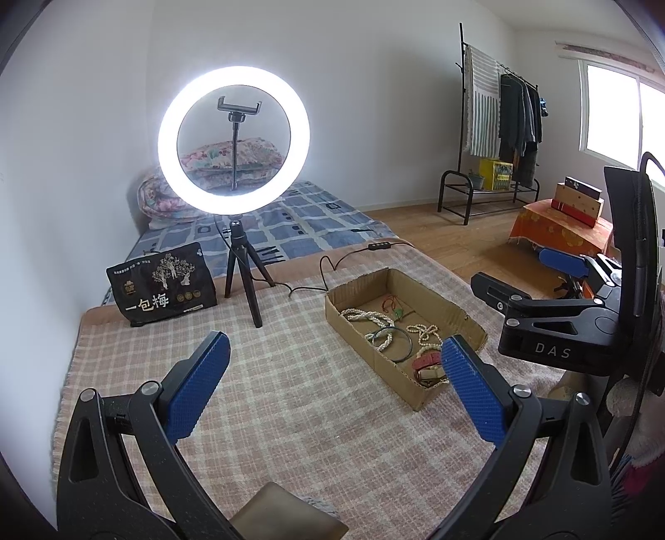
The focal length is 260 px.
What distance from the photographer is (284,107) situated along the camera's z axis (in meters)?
0.353

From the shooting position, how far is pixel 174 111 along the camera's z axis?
0.931 ft

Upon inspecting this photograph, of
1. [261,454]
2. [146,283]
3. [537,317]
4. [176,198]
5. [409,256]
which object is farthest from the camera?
[176,198]

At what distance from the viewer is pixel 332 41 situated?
4.167ft

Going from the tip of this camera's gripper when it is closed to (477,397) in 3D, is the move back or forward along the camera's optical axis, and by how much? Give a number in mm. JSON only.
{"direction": "back", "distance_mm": 55}

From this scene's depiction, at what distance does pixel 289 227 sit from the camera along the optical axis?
3.122 ft

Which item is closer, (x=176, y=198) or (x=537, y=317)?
(x=537, y=317)

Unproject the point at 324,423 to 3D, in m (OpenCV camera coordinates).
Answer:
(-0.012, 0.219, 0.300)

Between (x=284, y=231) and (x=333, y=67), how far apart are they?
1.312 metres

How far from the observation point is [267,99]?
1.141 feet

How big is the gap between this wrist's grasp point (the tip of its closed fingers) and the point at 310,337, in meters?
0.336

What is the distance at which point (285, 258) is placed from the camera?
736 mm

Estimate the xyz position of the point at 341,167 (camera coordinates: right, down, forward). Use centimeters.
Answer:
(6.4, -68.8, 177.0)

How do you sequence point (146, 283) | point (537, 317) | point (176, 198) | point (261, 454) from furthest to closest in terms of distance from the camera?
point (176, 198), point (146, 283), point (261, 454), point (537, 317)

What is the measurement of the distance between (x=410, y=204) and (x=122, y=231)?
83.12 inches

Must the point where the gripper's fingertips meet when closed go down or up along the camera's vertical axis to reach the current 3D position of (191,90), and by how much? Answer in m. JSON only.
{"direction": "up", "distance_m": 0.292}

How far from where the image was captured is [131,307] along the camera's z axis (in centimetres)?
41.9

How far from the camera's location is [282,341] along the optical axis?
0.438 meters

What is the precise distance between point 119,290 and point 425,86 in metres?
2.330

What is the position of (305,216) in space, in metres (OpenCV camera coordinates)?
(-0.111, -0.187, 1.034)

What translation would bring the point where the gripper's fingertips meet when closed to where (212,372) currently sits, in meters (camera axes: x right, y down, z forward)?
(-0.051, 0.012, -0.038)

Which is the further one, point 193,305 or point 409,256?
point 409,256

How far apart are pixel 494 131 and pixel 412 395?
7.471 feet

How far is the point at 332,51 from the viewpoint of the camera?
4.305 ft

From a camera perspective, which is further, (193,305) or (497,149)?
(497,149)

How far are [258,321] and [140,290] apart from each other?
0.271 metres

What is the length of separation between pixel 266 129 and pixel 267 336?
1.432m
